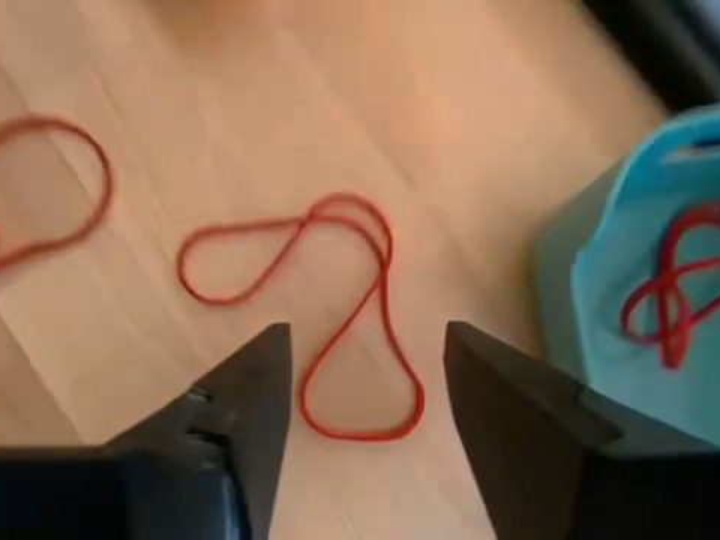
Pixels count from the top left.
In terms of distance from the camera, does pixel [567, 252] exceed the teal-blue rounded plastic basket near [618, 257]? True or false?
false
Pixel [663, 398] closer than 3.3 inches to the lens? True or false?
false
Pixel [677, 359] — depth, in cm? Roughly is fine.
18 centimetres, roughly.
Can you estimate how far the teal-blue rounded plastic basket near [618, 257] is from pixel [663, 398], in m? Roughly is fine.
~0.05 metres
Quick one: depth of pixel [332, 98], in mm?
Its depth is about 193 millimetres.
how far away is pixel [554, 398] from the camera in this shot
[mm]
Roughly 72 millimetres.
